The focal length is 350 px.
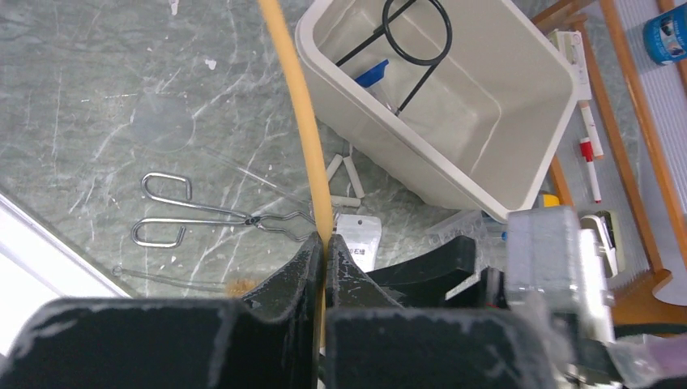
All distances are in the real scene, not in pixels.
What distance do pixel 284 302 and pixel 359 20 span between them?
0.476 m

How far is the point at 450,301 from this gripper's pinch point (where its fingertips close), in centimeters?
9.9

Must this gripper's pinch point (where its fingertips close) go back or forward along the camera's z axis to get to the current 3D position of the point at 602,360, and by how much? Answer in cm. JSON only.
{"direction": "back", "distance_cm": 3.7}

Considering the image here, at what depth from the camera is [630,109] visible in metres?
0.674

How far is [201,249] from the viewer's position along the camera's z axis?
379mm

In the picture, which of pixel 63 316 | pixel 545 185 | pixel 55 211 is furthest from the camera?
pixel 545 185

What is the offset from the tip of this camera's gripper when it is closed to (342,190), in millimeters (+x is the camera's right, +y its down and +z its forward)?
(6, -26, 295)

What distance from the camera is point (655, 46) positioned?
1.443 ft

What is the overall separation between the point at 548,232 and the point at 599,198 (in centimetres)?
57.5

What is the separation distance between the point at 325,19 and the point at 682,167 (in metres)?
0.498

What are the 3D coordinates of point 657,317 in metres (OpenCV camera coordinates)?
(0.472, 0.180, 0.518)

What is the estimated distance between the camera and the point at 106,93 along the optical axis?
0.359 meters

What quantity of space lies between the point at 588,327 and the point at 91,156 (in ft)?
1.371

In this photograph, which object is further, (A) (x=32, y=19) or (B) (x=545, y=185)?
(B) (x=545, y=185)

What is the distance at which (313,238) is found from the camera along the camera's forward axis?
0.130 m

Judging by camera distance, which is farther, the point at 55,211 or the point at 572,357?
the point at 55,211

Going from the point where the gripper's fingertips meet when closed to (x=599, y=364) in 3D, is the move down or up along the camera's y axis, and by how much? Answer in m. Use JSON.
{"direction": "down", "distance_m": 0.037}

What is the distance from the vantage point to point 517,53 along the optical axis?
16.32 inches

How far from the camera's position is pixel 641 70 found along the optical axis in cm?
44.2

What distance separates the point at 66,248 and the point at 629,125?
2.960 feet

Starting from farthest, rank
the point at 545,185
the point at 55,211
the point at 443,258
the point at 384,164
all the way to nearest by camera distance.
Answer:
the point at 545,185
the point at 384,164
the point at 55,211
the point at 443,258

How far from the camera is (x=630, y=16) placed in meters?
0.451

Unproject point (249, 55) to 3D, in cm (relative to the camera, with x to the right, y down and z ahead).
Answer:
(-11.1, -16.9, 41.7)

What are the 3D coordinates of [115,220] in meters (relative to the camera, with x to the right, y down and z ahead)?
(-0.231, 0.024, 0.352)

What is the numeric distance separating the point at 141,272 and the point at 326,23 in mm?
312

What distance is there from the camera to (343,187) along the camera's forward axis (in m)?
0.446
